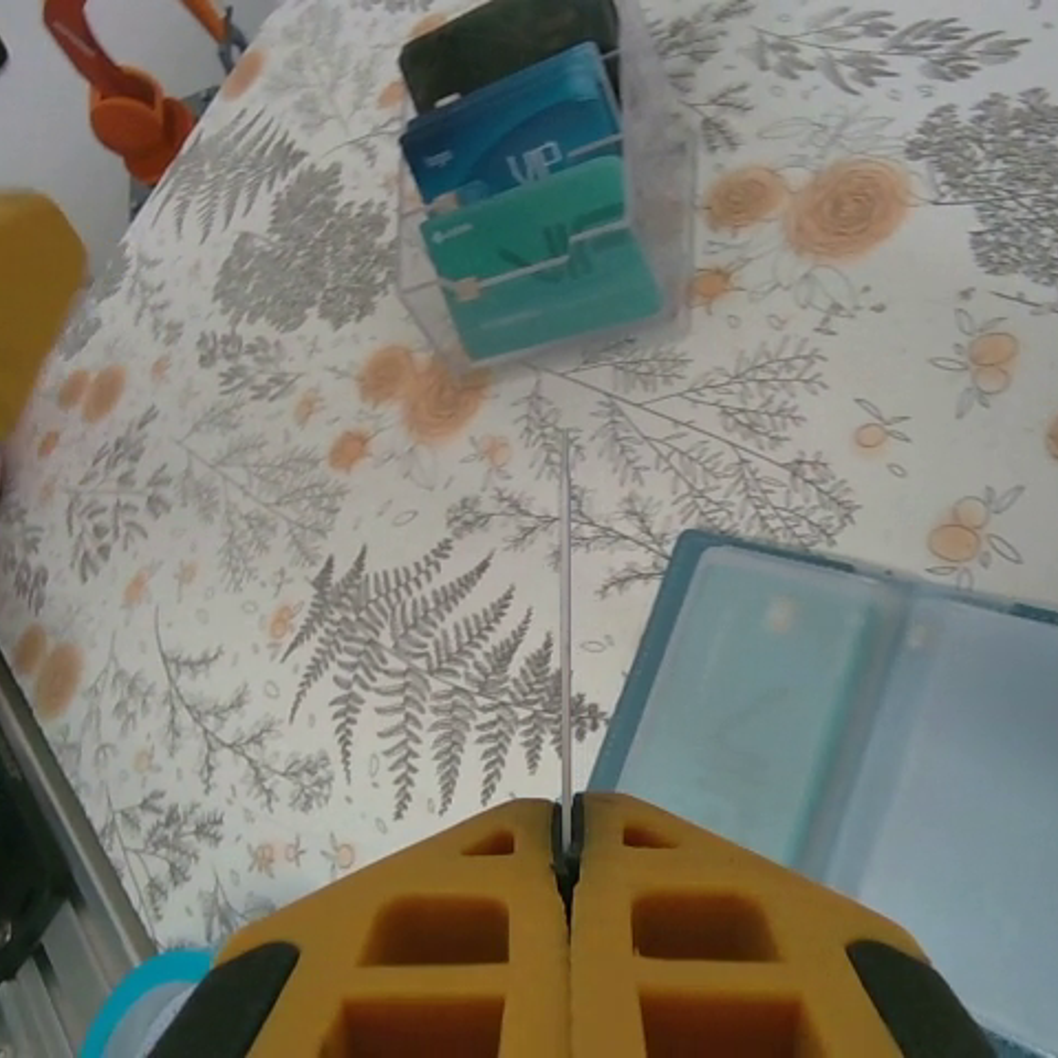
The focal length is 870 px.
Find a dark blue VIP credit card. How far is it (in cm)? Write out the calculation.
Position in the image: (545, 120)
Opposite edges: (494, 83), (528, 181)
Size in the image = √((528 - 494)² + (181 - 83)²) = 104 px
Actual size ≈ 3.6 cm
Depth = focal length · actual size / size in the image = 870 · 3.6 / 104 = 30.1 cm
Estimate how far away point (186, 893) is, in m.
0.35
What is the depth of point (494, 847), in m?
0.08
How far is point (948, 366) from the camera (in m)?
0.26
